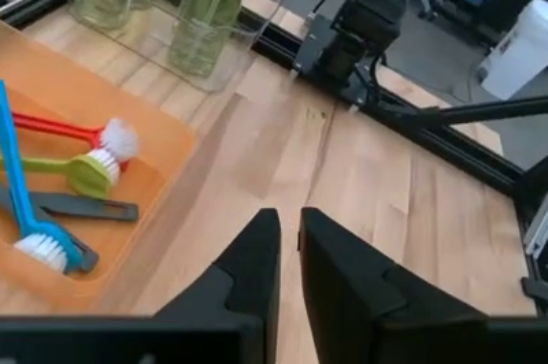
Operator: The brushes located at (15, 171): left or right of the hand?
a) right b) left
Robot: b
Operator: Give the along-axis distance from the fingertip plane to the orange tray located at (15, 266).
a) 51 cm b) 29 cm c) 17 cm d) 9 cm
Robot: c
Operator: What is the projected distance from the fingertips to the brushes located at (15, 171) along the approach direction?
a) 39 cm b) 65 cm c) 23 cm
Robot: c
